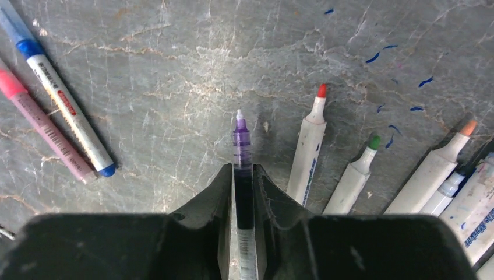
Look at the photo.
Q1. left or right of the gripper, the blue pen located at <28, 46>?
a) left b) right
A1. a) left

Q2. left or right of the gripper, the translucent pink pen cap located at <13, 87>?
a) right b) left
A2. b) left

Q3. How far forward of the tool tip is the blue pen located at <28, 46>, along the tool axis?
a) 3.3 cm b) 6.9 cm c) 14.4 cm d) 30.3 cm
A3. b) 6.9 cm

Q4. How far ahead of your fingertips is the translucent pink pen cap located at <13, 87>, counting only the way the gripper faces?
a) 3.2 cm b) 1.7 cm c) 6.0 cm
A4. c) 6.0 cm

